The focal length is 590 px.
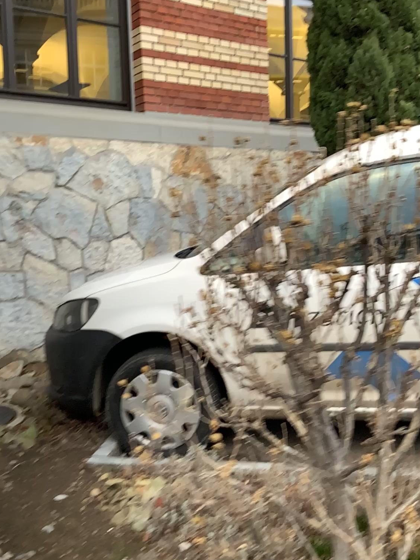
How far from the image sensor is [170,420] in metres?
1.86

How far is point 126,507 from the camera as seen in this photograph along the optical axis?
8.12ft

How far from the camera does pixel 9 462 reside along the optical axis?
122 inches

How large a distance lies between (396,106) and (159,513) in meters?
3.93

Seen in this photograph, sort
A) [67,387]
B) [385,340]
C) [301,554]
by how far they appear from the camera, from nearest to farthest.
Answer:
1. [385,340]
2. [301,554]
3. [67,387]

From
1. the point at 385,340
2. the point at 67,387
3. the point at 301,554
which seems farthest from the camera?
the point at 67,387

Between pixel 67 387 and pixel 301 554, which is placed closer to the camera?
pixel 301 554

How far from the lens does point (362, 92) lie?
4822mm

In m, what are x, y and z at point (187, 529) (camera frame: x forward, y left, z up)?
(2.13, 0.08, -0.88)

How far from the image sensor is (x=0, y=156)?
188 inches

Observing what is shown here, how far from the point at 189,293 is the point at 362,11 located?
3.23 m

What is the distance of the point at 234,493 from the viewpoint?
181 cm

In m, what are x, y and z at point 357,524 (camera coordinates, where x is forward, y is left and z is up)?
(1.98, -0.49, -0.81)

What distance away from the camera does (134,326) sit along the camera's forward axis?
315 centimetres

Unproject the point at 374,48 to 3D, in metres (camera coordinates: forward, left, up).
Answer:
(4.80, -1.36, 1.92)

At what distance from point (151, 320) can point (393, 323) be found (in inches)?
72.4

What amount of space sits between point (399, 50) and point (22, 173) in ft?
10.9

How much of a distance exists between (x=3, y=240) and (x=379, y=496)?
13.3 feet

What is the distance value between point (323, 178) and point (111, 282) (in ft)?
6.51

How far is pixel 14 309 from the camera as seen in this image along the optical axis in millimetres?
4921

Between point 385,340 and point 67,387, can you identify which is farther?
point 67,387

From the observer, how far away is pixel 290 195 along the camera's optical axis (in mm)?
1408
